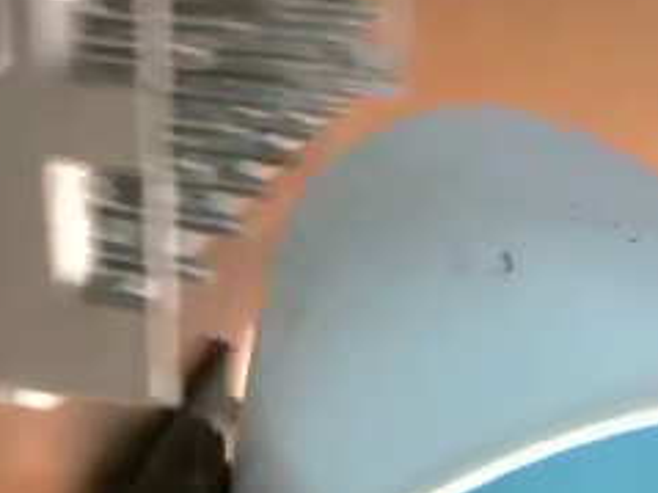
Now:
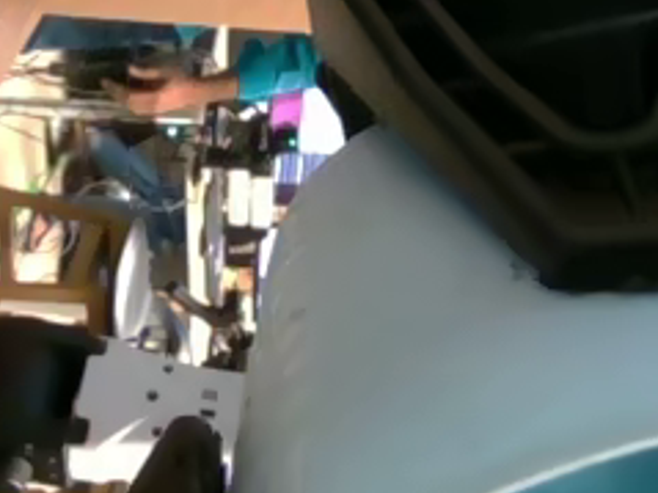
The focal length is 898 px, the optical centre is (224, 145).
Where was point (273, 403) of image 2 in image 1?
moved
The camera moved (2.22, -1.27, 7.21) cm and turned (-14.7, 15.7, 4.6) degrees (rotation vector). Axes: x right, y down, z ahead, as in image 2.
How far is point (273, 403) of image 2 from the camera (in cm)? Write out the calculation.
In image 1: it moved, so can't triangulate
Depth by eye ≈ 7.6 cm
